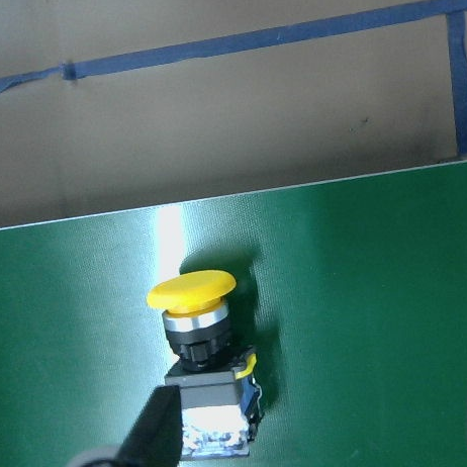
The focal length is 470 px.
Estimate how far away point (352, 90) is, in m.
0.275
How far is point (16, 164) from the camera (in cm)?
31.1
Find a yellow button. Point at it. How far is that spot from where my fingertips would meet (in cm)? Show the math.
Where the fingertips would meet: pixel (321, 393), depth ~ 16.0 cm
Yellow button: pixel (194, 294), depth ~ 20.4 cm
Forward = object depth - fingertip depth = 20.4 - 16.0 = 4.4 cm
Right of the fingertips ~ -5.2 cm
Down from the fingertips ~ -2.7 cm
Total distance = sqrt(forward**2 + right**2 + down**2) = sqrt(4.4**2 + (-5.2)**2 + (-2.7)**2) = 7.3 cm
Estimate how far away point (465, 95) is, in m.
0.266
